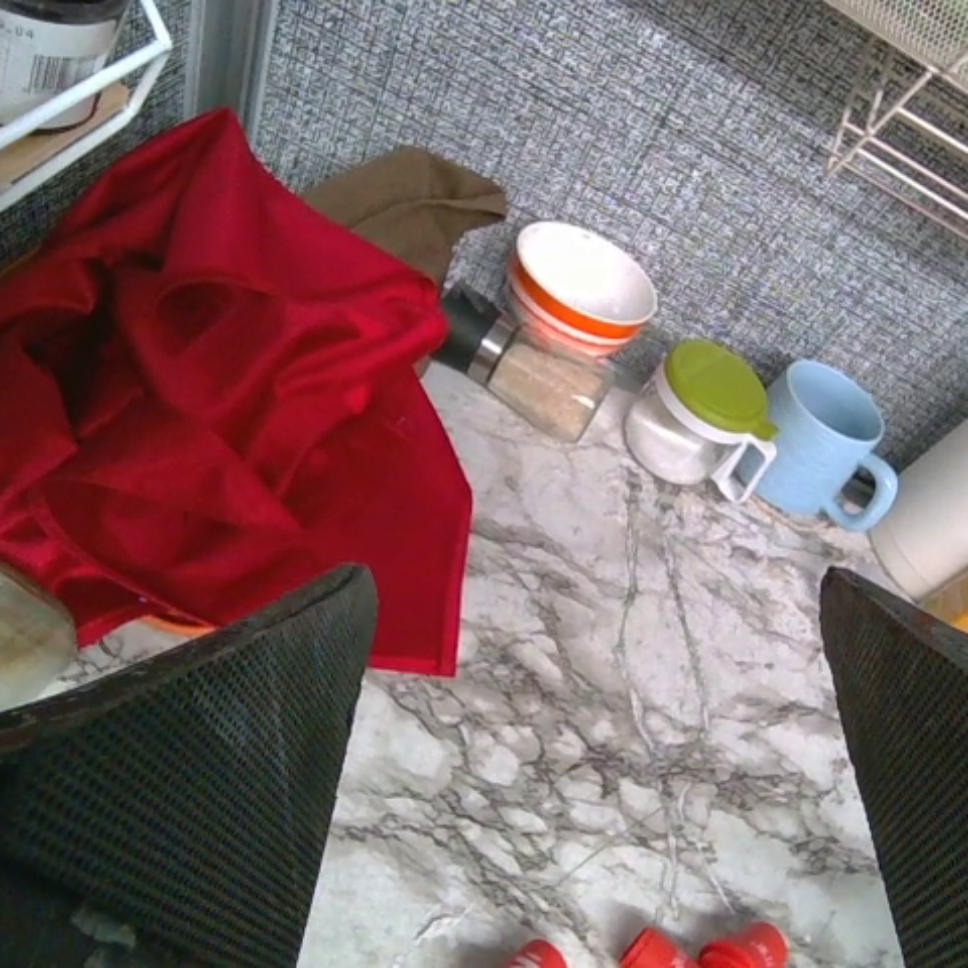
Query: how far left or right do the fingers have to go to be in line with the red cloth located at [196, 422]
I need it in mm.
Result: left 179
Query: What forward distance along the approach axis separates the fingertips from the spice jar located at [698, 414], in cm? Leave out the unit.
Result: 31.0
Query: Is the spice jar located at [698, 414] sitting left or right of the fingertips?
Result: right
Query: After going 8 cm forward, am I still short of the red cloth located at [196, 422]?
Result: yes
